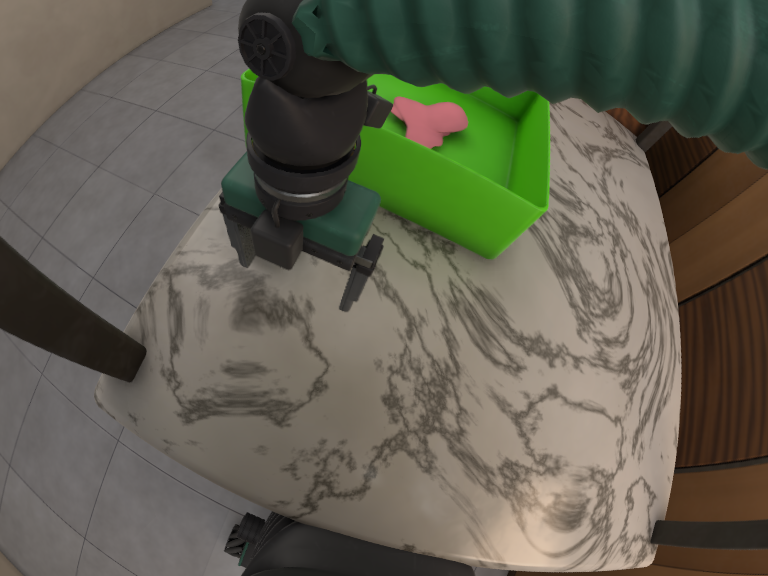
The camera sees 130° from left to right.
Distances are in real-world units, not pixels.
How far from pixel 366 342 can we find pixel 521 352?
0.227m

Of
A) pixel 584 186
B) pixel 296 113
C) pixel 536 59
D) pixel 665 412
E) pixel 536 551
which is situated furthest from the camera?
pixel 584 186

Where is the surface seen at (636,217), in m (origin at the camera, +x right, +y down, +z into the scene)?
(0.664, -0.185, 0.702)

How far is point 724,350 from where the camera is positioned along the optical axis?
0.648 m

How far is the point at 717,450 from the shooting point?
53.2 cm

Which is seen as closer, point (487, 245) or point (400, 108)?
point (487, 245)

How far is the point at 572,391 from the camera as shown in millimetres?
451

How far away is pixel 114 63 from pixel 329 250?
3.045 m

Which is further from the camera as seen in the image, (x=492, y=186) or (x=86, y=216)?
(x=86, y=216)

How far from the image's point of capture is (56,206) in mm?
1146

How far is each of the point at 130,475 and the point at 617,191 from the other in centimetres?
183.2

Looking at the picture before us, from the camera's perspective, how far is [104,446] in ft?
2.865

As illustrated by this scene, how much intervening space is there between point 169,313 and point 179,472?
0.980 metres

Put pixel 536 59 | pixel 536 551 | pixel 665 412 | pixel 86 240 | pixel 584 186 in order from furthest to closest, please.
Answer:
pixel 86 240 → pixel 584 186 → pixel 665 412 → pixel 536 551 → pixel 536 59

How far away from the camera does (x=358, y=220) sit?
222 millimetres

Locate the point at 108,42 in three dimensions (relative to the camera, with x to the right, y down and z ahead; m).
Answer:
(-2.069, -1.844, 1.437)

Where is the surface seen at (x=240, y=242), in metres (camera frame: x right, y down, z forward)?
(-0.138, -0.044, 0.303)

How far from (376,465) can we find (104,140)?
2190 mm

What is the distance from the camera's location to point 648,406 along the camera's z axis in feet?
1.573

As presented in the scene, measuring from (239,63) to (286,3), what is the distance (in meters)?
2.473

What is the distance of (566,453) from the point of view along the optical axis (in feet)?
1.337

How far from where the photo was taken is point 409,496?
0.343 m

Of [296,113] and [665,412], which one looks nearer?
[296,113]
